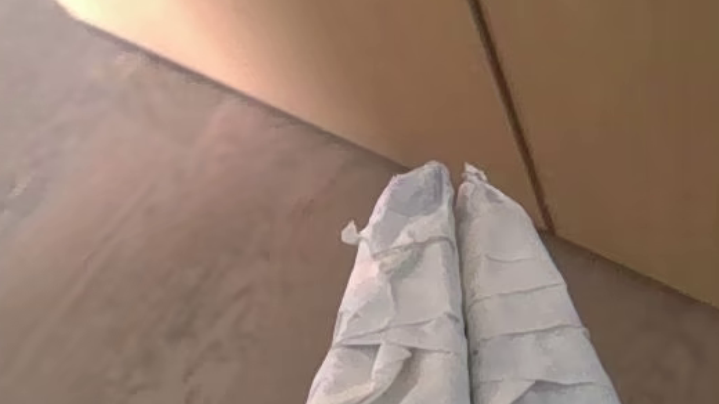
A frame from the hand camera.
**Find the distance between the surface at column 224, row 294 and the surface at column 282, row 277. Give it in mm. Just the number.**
64

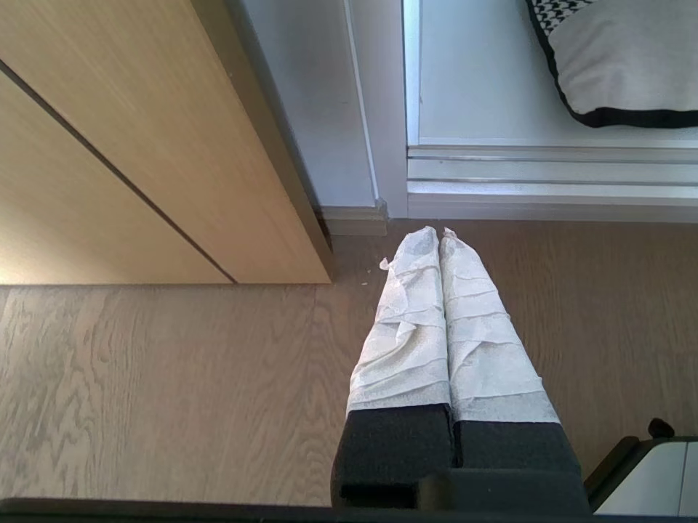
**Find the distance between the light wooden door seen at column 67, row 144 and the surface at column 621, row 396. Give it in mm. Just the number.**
749

